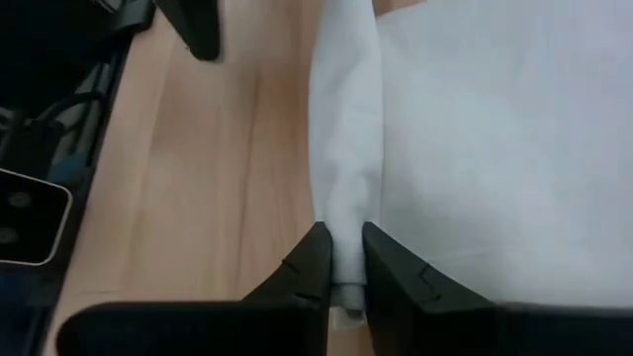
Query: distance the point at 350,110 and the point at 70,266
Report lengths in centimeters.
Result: approx. 16.0 cm
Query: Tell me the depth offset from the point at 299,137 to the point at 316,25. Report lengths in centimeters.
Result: approx. 2.2 cm
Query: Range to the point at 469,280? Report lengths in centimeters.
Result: approx. 9.2 cm
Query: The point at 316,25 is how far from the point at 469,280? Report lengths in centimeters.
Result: approx. 12.2 cm
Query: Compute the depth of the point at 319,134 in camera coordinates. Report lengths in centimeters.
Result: approx. 11.8 cm
